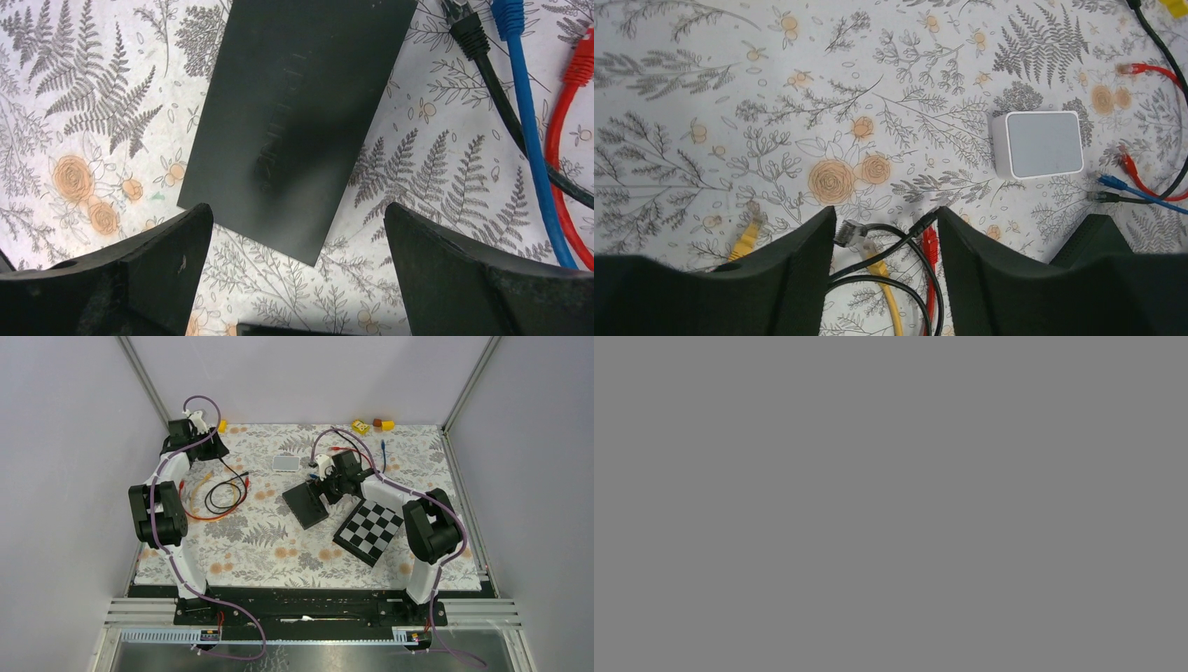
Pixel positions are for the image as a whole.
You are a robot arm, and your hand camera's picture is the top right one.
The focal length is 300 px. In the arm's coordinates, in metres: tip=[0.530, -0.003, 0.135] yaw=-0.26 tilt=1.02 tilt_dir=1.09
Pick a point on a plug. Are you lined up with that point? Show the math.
Plug: at (852, 231)
Going straight down, the gripper lands at: (842, 206)
Error right in the image ≈ 0.009 m
Error up in the image ≈ -0.021 m
Image right, in the arm's axes = (cos(yaw), sin(yaw)) = (cos(-0.26), sin(-0.26)) = (0.966, -0.257)
Image up, in the arm's axes = (-sin(yaw), cos(yaw)) = (0.257, 0.966)
Move = error right · image right + error up · image up = 0.009 · (0.966, -0.257) + (-0.021) · (0.257, 0.966) = (0.003, -0.023) m
New position = tip + move = (0.530, -0.003) + (0.003, -0.023) = (0.533, -0.026) m
Distance to move = √(0.003² + (-0.023)²) = 0.023 m
Lined up (within 0.02 m)? 0.023 ≥ 0.02, so no
